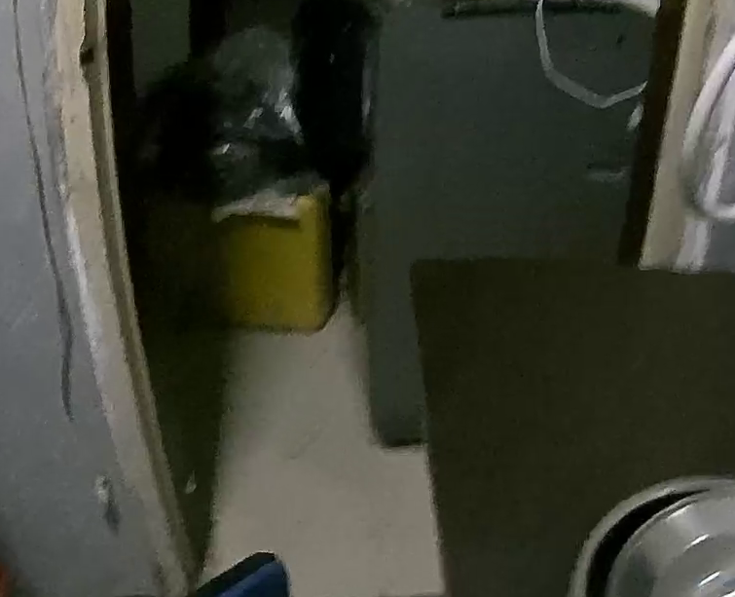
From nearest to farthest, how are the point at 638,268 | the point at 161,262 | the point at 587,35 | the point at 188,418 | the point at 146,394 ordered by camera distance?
the point at 638,268 < the point at 146,394 < the point at 587,35 < the point at 188,418 < the point at 161,262

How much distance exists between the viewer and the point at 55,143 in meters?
0.77

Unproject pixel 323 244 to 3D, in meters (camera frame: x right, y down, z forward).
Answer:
(-0.106, -0.127, 1.733)

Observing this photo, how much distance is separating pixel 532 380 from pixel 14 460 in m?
0.83

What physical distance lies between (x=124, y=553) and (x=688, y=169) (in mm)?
972

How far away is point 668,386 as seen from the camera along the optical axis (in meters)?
0.44

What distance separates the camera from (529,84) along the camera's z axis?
1.11m

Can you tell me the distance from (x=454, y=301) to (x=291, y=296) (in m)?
1.27

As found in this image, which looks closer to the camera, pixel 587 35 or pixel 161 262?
pixel 587 35

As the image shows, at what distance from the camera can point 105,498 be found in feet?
3.31

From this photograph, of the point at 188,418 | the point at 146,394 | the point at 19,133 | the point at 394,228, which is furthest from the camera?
the point at 188,418

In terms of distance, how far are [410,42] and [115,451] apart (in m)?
0.74

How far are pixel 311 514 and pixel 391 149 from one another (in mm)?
673

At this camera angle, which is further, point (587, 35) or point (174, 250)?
point (174, 250)

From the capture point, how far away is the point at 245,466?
4.722ft

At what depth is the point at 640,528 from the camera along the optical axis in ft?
0.95

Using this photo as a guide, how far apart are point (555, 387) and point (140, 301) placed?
70.5 cm

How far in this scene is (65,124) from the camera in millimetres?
762

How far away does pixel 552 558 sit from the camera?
0.32 m

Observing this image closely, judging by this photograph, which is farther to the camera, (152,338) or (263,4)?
(263,4)

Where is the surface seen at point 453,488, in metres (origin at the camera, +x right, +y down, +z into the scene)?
(0.042, 0.096, 0.360)

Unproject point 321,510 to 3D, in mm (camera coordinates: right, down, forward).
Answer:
(-93, 392, 1326)

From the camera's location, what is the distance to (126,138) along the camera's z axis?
0.88 meters
